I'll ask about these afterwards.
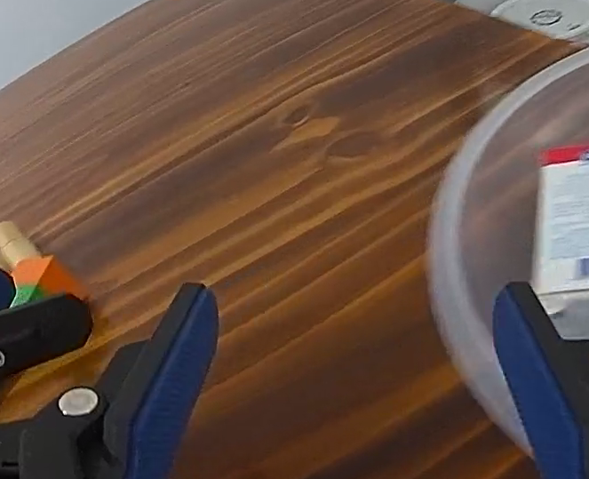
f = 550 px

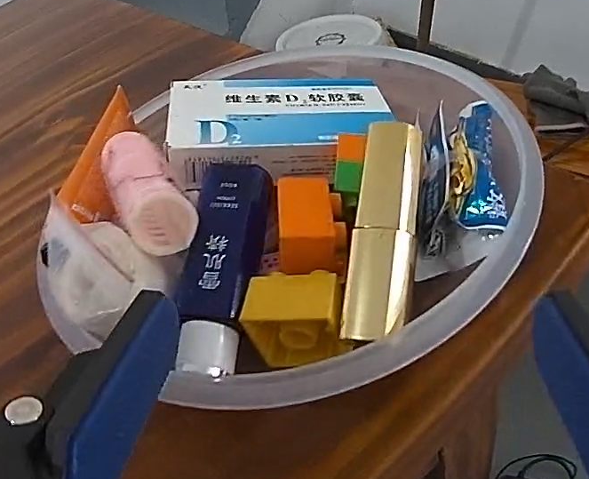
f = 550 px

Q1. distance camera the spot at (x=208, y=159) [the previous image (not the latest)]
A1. Approximately 34.5 cm

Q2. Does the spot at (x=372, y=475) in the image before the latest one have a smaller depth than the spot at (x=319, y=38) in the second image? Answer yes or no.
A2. Yes

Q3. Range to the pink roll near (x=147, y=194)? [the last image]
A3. Approximately 18.6 cm

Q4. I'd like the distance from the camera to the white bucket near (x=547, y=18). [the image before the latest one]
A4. Approximately 114.8 cm

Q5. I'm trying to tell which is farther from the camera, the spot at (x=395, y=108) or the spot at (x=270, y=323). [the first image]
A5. The spot at (x=395, y=108)

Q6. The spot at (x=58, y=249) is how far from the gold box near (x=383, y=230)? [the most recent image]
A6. Approximately 11.6 cm

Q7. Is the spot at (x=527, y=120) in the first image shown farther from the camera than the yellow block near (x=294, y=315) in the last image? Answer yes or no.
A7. Yes

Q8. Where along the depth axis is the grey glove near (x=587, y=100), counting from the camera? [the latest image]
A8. Approximately 70.4 cm

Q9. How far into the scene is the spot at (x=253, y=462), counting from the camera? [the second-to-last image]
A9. Approximately 18.2 cm

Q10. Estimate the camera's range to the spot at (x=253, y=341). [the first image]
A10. Approximately 22.4 cm

